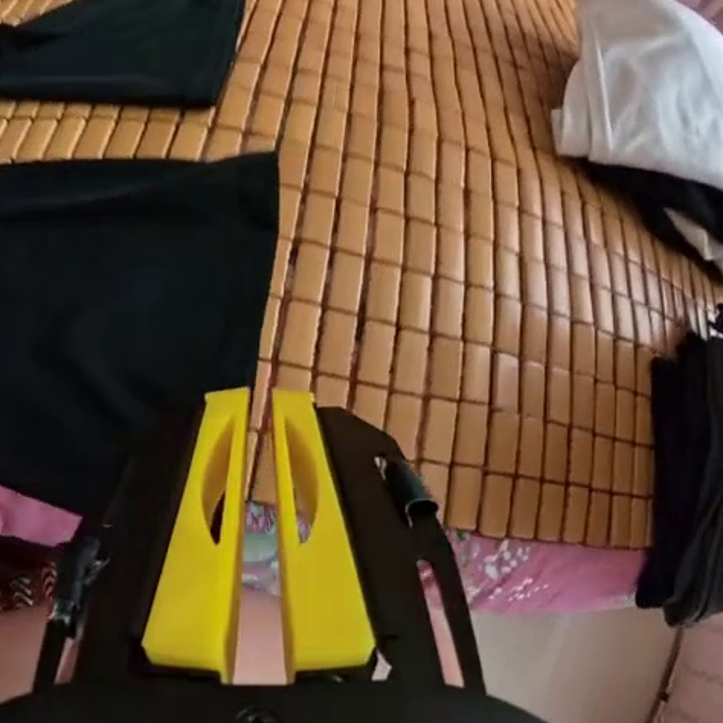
**Question:** Does the surface at column 244, row 122 appear closer to the camera than the surface at column 32, row 491 in this picture? Return JSON.
**Answer:** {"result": false}

**Question:** Find the distance between the surface at column 63, row 382 and the surface at column 636, row 435. Use cm. Return JSON.
**Answer:** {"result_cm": 46.8}

**Question:** From where this photo was taken, how far away is the surface at column 63, row 382 in cm? Return JSON.
**Answer:** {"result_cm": 23.2}

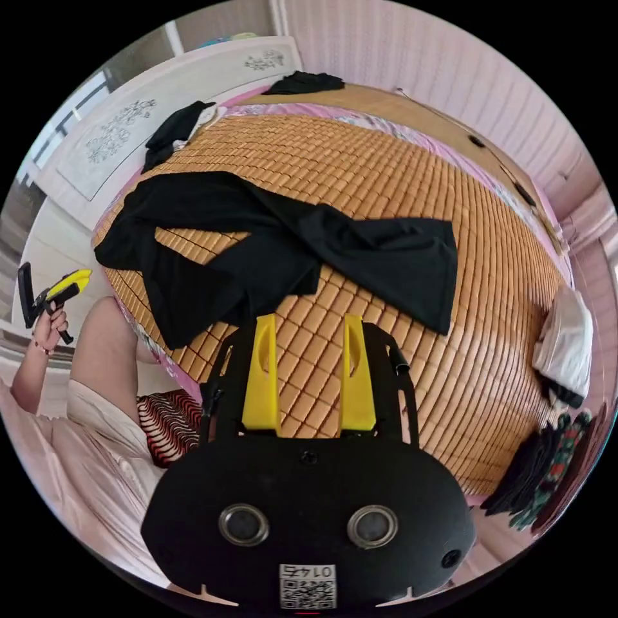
**Question:** Does the surface at column 170, row 180 appear closer to the camera than the surface at column 219, row 314 in this picture? Return JSON.
**Answer:** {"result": false}

**Question:** Find the distance between the surface at column 275, row 158 and the surface at column 326, row 394. Use cm. Return JSON.
**Answer:** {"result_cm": 57.7}

**Question:** From where this photo was taken, how far away is the surface at column 199, row 300 in cm? Return JSON.
**Answer:** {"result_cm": 29.5}

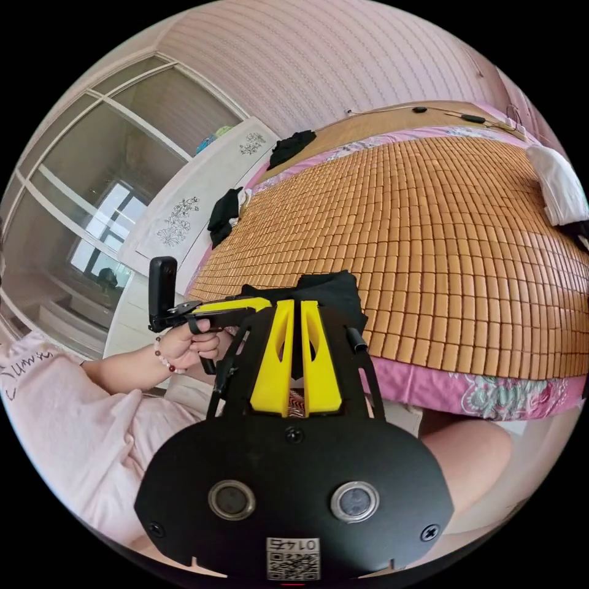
**Question:** Does the surface at column 246, row 186 appear closer to the camera than the surface at column 419, row 283 in this picture? Return JSON.
**Answer:** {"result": false}

**Question:** Find the distance between the surface at column 169, row 251 and the surface at column 419, row 283. Use cm. Return JSON.
**Answer:** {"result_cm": 142.7}

**Question:** From where this photo was taken, how far away is the surface at column 203, row 174 in cm? Return JSON.
**Answer:** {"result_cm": 113.7}

